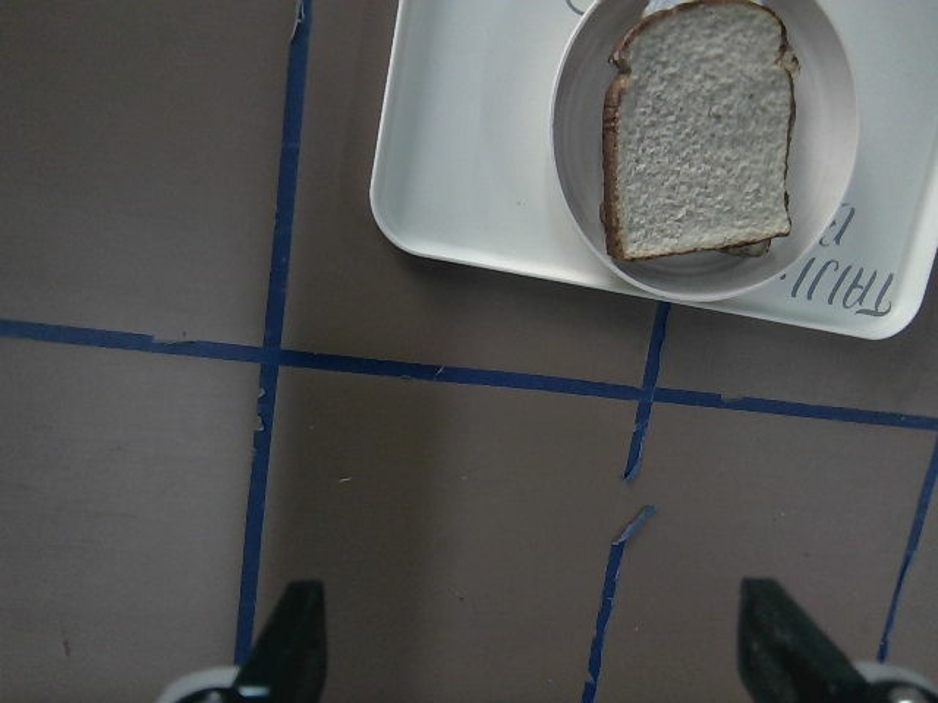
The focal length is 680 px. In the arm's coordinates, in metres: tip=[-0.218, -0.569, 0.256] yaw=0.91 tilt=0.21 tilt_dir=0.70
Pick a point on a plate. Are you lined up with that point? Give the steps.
Plate: pixel (575, 147)
Where the gripper would land: (406, 382)
Gap right in the image ≈ 0.105 m
Gap up in the image ≈ 0.140 m
Image right, in the arm's axes = (cos(yaw), sin(yaw)) = (cos(0.91), sin(0.91)) = (0.614, 0.790)
Image up, in the arm's axes = (-sin(yaw), cos(yaw)) = (-0.790, 0.614)
Move = gap right × image right + gap up × image up = 0.105 × (0.614, 0.790) + 0.140 × (-0.790, 0.614) = (-0.046, 0.169) m
New position = tip + move = (-0.218, -0.569) + (-0.046, 0.169) = (-0.264, -0.400) m
Distance to move = √((-0.046)² + 0.169²) = 0.175 m
Lined up (within 0.02 m)? 0.175 ≥ 0.02, so no
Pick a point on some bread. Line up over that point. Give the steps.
Bread: pixel (702, 131)
Where the gripper would land: (406, 382)
Gap right in the image ≈ 0.169 m
Gap up in the image ≈ 0.144 m
Image right, in the arm's axes = (cos(yaw), sin(yaw)) = (cos(0.91), sin(0.91)) = (0.614, 0.790)
Image up, in the arm's axes = (-sin(yaw), cos(yaw)) = (-0.790, 0.614)
Move = gap right × image right + gap up × image up = 0.169 × (0.614, 0.790) + 0.144 × (-0.790, 0.614) = (-0.010, 0.222) m
New position = tip + move = (-0.218, -0.569) + (-0.010, 0.222) = (-0.228, -0.347) m
Distance to move = √((-0.010)² + 0.222²) = 0.222 m
Lined up before the move (within 0.02 m)? 0.222 ≥ 0.02, so no
